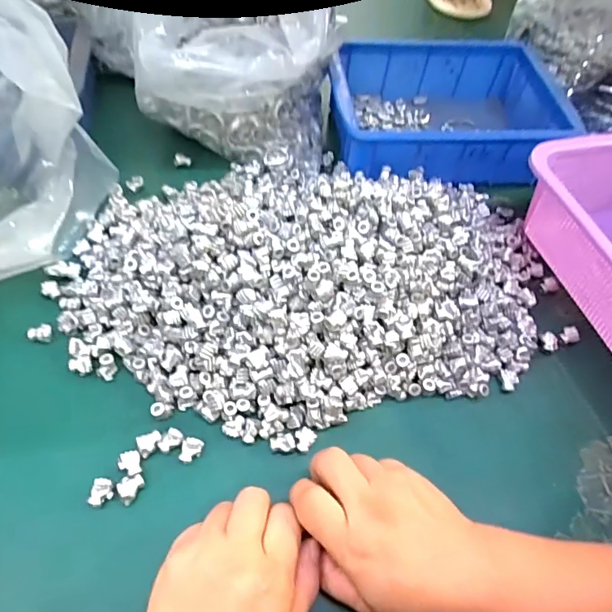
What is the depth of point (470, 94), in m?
0.486
